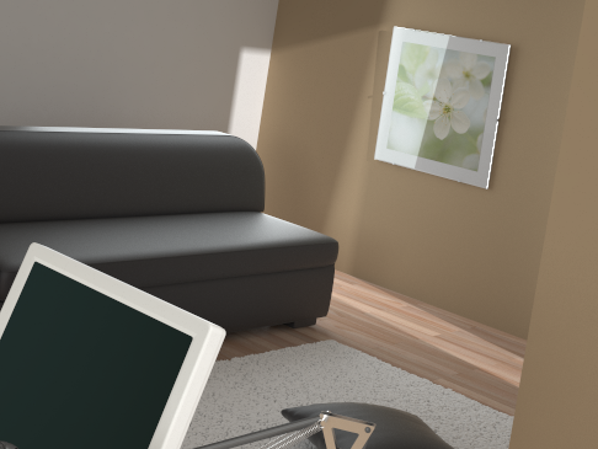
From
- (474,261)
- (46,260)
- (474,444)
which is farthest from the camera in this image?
(474,261)

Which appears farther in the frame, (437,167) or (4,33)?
(437,167)

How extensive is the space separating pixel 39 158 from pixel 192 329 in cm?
346

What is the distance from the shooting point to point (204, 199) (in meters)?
5.57

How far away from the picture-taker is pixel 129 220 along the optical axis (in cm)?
513

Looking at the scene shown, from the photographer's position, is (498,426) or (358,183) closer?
(498,426)

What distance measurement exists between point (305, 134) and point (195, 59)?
0.88 meters

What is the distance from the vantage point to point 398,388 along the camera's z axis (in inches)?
190

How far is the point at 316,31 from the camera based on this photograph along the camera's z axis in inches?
272

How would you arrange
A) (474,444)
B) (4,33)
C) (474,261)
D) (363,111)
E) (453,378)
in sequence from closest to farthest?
(474,444) → (453,378) → (4,33) → (474,261) → (363,111)

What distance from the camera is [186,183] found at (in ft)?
18.0

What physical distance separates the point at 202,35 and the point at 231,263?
2.21 metres

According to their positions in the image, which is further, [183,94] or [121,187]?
[183,94]

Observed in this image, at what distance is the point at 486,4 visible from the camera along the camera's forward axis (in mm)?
6048

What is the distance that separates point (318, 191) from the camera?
22.8ft

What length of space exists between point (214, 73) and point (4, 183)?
240 centimetres

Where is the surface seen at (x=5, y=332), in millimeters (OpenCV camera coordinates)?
(-496, 180, 1860)

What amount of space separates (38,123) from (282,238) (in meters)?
1.64

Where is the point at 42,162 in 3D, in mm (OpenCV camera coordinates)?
(-1161, -279, 4887)

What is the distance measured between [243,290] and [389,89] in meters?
1.95

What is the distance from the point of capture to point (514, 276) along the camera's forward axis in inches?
238

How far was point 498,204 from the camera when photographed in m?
6.08

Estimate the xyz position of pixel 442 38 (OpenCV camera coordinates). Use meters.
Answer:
(0.83, -1.08, 6.22)
